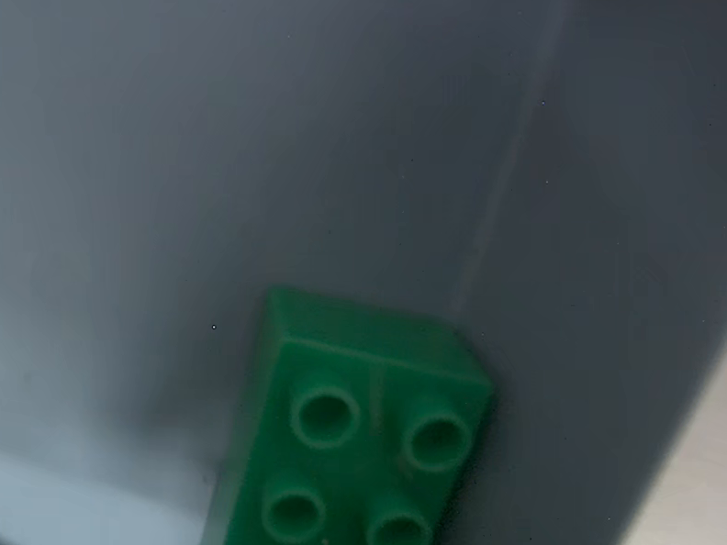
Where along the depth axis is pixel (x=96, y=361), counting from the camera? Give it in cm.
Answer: 10.5
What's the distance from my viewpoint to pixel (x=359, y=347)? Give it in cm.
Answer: 9.1
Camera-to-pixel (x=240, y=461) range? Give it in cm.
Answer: 9.6
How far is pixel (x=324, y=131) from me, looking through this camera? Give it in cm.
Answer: 10.0
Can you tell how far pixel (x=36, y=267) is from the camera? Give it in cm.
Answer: 9.7
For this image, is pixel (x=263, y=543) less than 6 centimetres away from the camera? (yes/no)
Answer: no
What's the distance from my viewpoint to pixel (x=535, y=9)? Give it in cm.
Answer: 10.0
